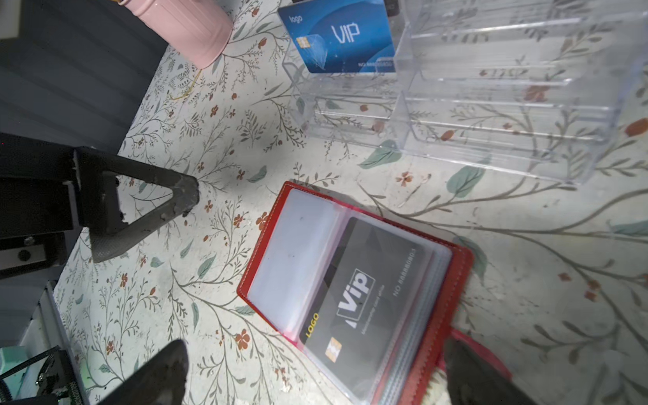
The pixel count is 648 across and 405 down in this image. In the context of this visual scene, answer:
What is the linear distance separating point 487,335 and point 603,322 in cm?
4.6

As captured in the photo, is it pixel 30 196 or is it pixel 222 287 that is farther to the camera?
pixel 222 287

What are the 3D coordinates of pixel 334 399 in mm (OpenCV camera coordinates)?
(7, 118, 165)

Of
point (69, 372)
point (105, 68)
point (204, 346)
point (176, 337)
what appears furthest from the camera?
point (105, 68)

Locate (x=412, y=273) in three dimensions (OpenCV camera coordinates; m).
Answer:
(0.050, 0.038, 0.147)

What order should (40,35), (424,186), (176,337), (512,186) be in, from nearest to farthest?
(512,186)
(424,186)
(176,337)
(40,35)

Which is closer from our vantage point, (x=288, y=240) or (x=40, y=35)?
(x=288, y=240)

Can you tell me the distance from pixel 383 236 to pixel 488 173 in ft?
0.236

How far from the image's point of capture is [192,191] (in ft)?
0.471

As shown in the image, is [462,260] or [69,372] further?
[69,372]

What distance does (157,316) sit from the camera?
0.286m

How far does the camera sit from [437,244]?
0.149m

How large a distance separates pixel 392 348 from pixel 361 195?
99 millimetres

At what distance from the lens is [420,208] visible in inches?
6.86

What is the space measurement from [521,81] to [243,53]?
0.328m

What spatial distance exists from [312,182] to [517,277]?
153mm

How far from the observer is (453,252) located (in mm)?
149

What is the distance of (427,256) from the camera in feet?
0.482

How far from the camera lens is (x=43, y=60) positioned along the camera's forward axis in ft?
1.470

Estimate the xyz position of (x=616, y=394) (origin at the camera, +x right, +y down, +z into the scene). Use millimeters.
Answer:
(121, 74, 109)

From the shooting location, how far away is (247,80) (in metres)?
0.335

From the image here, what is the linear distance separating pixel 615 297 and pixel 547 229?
36 mm

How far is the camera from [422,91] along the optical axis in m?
0.198
